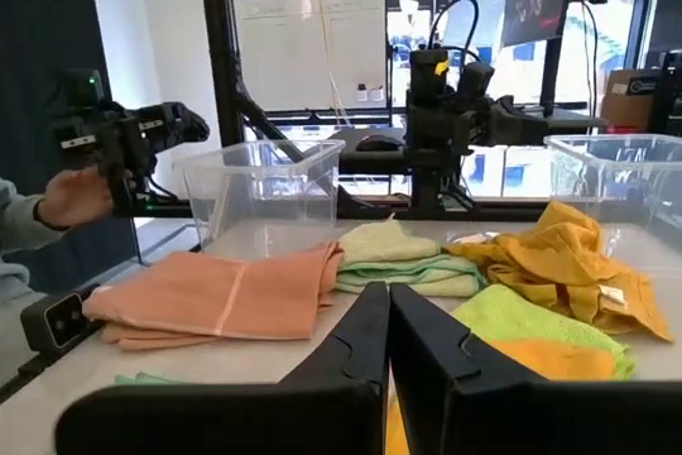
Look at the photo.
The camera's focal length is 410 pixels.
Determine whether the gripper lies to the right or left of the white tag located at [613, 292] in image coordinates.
Left.
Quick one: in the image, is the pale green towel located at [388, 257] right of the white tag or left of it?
Left.
